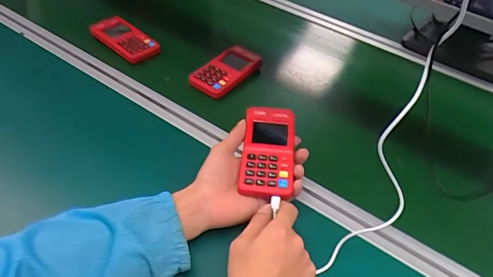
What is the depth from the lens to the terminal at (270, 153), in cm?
54.0
